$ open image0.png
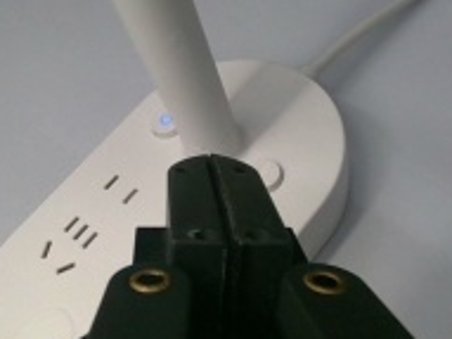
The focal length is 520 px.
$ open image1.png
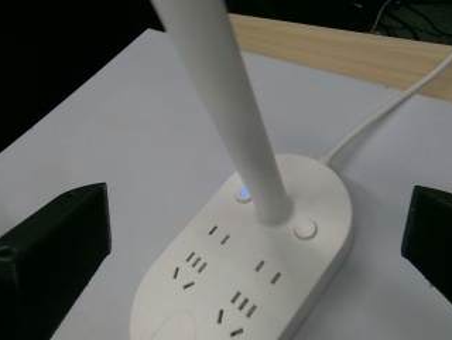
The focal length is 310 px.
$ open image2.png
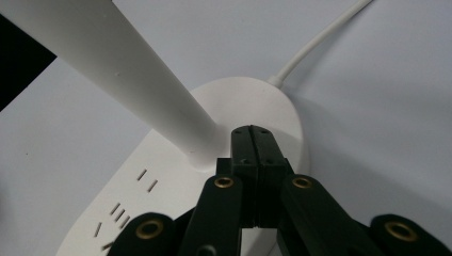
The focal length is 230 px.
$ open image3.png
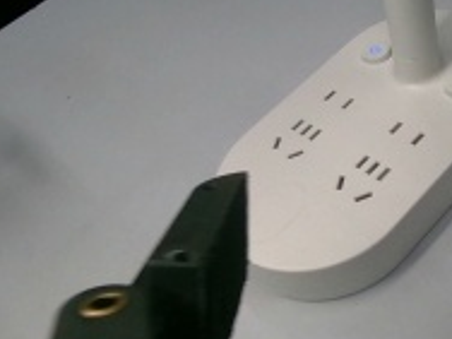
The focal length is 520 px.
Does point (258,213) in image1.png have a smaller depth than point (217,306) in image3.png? No.
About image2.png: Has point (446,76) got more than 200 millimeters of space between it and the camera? No.
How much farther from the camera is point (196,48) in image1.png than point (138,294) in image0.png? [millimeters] 39
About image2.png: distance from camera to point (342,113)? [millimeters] 139
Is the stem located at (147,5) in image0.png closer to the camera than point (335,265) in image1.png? Yes.
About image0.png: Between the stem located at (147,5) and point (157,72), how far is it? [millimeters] 27
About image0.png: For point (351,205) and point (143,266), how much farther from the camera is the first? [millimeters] 147
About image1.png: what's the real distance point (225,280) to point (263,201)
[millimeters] 57
